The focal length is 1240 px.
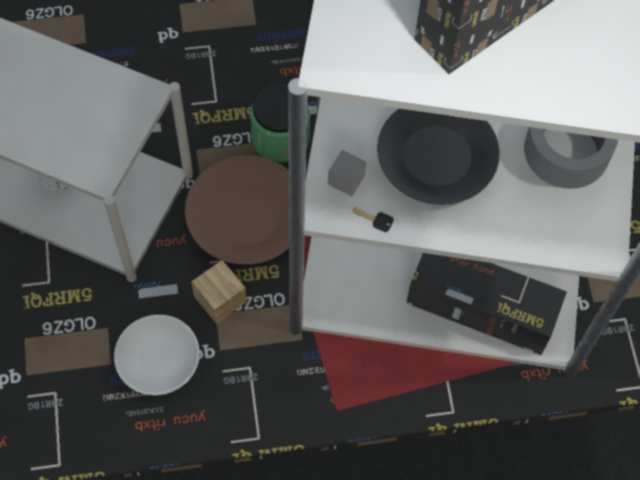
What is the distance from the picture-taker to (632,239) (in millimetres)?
1870

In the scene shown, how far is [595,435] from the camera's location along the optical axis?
2.69 metres

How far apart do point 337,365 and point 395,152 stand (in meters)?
0.38

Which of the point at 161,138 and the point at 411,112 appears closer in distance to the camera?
the point at 411,112

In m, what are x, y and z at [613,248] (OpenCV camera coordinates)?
(0.353, 0.010, 1.494)

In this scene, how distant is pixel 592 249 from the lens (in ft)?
4.90

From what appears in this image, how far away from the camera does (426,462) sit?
266.1cm

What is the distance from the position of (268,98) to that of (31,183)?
38.2cm

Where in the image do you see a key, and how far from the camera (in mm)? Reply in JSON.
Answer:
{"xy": [377, 220], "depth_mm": 1500}

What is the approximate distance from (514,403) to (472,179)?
1.303ft

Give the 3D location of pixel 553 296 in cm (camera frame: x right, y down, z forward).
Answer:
(32.5, 7.9, 173.2)

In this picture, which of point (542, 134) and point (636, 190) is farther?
point (636, 190)

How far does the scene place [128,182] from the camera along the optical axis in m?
1.88

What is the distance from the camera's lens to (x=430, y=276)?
174.1 cm

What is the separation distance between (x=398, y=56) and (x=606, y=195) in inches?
16.76

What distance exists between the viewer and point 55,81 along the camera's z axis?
1.67 meters

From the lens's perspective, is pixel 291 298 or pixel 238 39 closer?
pixel 291 298

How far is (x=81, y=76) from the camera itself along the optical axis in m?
1.68

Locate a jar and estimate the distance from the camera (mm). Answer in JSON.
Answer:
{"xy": [273, 122], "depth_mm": 1827}
